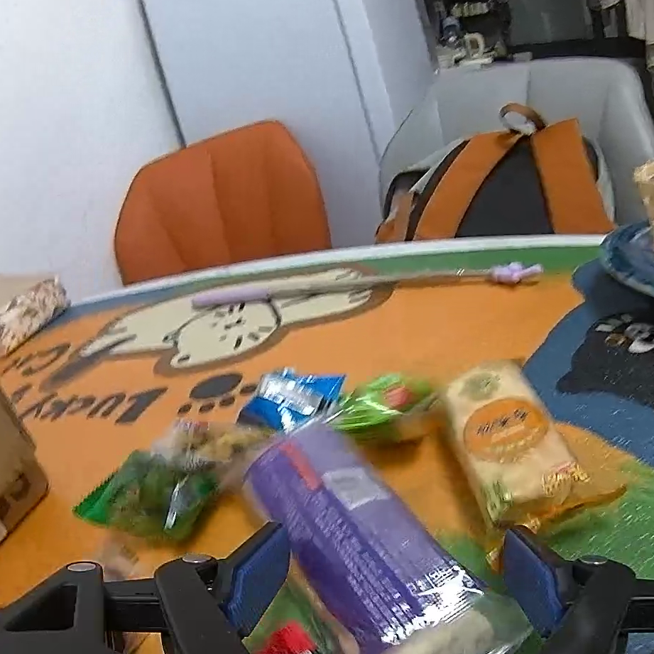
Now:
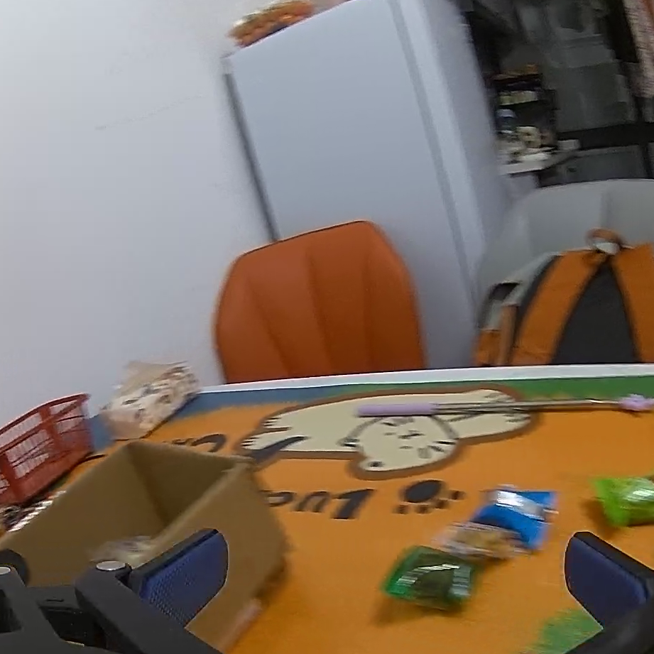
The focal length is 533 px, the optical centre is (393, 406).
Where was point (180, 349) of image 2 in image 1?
[78, 264]
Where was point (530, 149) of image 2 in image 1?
[473, 55]
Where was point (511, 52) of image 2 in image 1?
out of view
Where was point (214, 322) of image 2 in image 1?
[115, 236]
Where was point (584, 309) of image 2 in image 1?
[493, 192]
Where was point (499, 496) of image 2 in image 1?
[265, 385]
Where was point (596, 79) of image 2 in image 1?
[559, 0]
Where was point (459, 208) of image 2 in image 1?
[373, 100]
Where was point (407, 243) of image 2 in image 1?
[318, 140]
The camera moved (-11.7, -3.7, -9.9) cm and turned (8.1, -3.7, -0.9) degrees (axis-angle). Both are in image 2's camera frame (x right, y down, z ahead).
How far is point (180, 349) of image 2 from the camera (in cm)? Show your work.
In image 1: (78, 264)
Lens distortion: too large to triangulate
Depth by eye ≈ 110.3 cm
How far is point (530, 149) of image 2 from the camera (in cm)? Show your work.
In image 1: (473, 55)
Lens distortion: too large to triangulate
Depth by eye ≈ 194.1 cm
